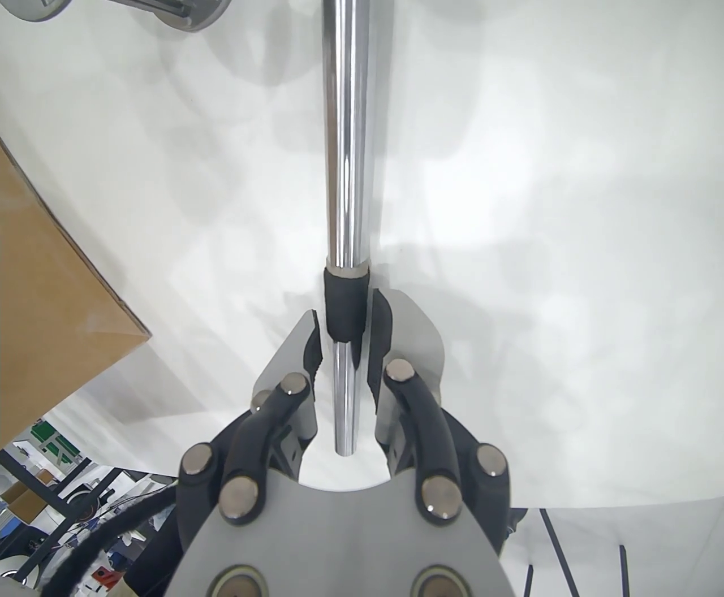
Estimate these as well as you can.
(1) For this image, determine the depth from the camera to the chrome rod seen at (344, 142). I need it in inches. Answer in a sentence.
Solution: From the viewpoint of this photo, the chrome rod seen at (344, 142) is 3.2 inches away.
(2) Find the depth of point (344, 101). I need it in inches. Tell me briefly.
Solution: The range from the camera to point (344, 101) is 2.9 inches.
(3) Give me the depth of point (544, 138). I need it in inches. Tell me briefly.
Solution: Measured from the camera, point (544, 138) is 3.2 inches away.
